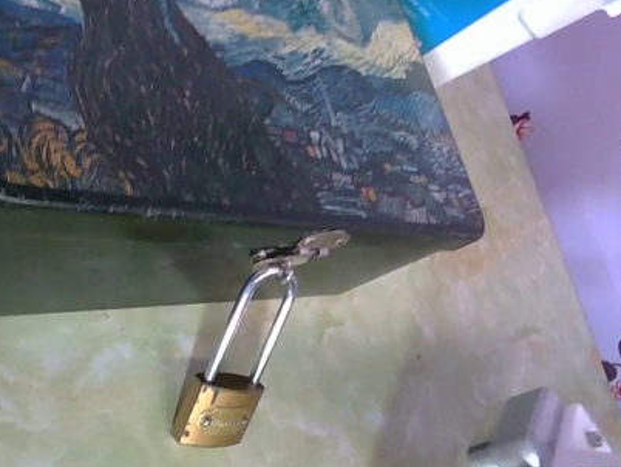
[INFO] depth reading for the spot at pixel x=110, y=229 (mm): 141
[INFO] the spot at pixel x=84, y=220 observed depth (mm): 131
[INFO] deeper of the spot at pixel x=128, y=178 and the spot at pixel x=405, y=204: spot at pixel x=405, y=204
[INFO] distance from camera to the spot at pixel x=288, y=452 (mm): 260
